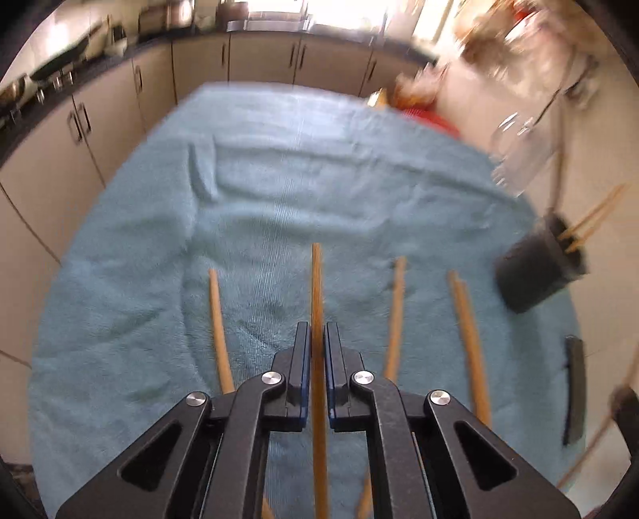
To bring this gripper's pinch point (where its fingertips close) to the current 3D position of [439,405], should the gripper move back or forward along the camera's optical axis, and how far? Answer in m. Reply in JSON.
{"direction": "back", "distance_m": 0.069}

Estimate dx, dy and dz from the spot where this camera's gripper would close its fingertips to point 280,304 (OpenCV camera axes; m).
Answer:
(-0.026, -0.008, 0.038)

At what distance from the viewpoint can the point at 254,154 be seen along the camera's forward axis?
0.814ft

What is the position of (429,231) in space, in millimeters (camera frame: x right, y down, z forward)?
(118, -37, 238)

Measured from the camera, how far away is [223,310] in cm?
15.8

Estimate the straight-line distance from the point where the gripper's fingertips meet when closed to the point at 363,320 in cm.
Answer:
5.5

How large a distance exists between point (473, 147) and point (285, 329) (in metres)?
0.545

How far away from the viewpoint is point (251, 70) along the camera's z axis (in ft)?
3.186

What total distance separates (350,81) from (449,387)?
1.392m

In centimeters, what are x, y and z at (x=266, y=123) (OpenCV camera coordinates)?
(-6.9, -19.5, 29.0)

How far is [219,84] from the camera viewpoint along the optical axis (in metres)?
1.019

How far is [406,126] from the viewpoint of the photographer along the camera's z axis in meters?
0.374

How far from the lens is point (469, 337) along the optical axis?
0.597 feet

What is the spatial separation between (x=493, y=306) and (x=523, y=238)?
0.264 feet

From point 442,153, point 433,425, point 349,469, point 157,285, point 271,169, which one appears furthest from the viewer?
point 442,153

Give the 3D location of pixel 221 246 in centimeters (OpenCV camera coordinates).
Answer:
(-7.5, -1.6, 18.2)

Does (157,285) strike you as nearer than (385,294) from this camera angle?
Yes

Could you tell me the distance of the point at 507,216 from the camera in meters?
0.303

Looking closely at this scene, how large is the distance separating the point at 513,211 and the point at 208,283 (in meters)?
0.458

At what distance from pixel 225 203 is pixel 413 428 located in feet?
0.695

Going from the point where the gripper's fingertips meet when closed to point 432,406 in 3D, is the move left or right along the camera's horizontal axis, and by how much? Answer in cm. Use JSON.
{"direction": "right", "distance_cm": 3.6}

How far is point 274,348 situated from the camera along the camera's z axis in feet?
0.499

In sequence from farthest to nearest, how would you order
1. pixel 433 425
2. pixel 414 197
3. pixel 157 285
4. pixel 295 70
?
pixel 295 70 → pixel 414 197 → pixel 157 285 → pixel 433 425

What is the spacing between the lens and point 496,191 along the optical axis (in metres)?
0.331

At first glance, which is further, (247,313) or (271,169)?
(271,169)

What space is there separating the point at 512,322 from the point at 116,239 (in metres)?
0.403
